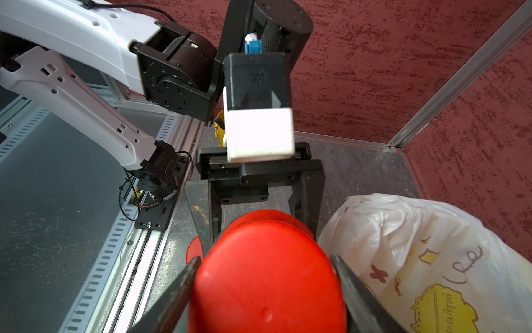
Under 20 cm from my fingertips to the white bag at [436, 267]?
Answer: no
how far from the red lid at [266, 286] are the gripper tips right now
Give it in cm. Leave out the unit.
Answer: 2.4
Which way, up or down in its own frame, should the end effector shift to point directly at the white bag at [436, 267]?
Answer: down
